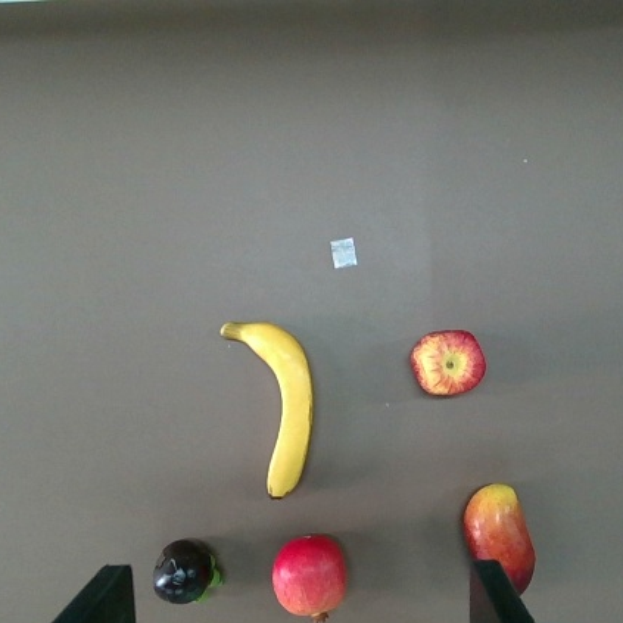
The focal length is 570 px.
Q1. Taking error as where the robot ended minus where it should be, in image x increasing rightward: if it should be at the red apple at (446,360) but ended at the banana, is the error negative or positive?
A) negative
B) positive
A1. A)

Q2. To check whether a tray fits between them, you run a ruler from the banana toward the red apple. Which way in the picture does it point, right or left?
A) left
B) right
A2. B)

